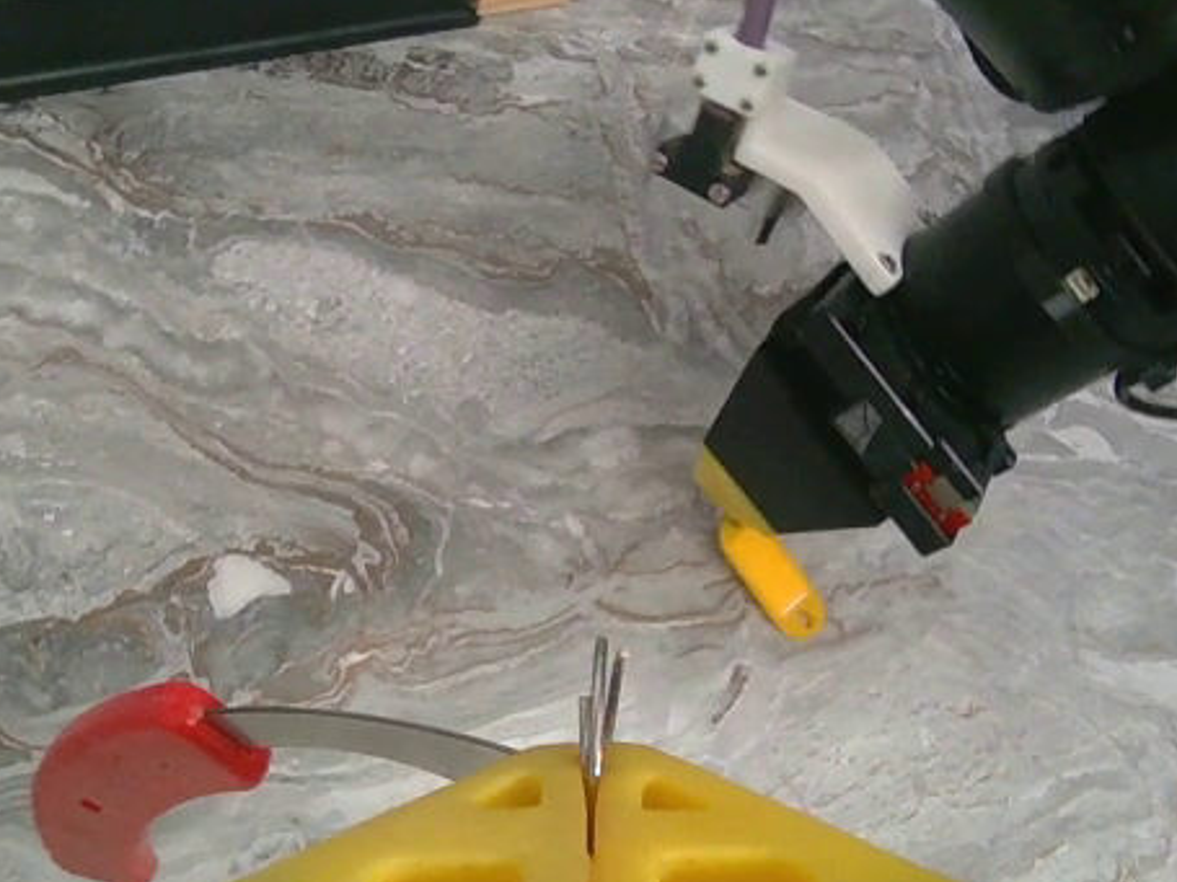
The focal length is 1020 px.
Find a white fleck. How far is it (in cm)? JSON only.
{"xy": [239, 580], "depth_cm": 28.1}
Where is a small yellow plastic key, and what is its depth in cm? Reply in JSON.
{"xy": [756, 554], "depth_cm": 32.8}
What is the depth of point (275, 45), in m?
0.410
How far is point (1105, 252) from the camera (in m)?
0.223
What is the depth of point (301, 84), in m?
0.411
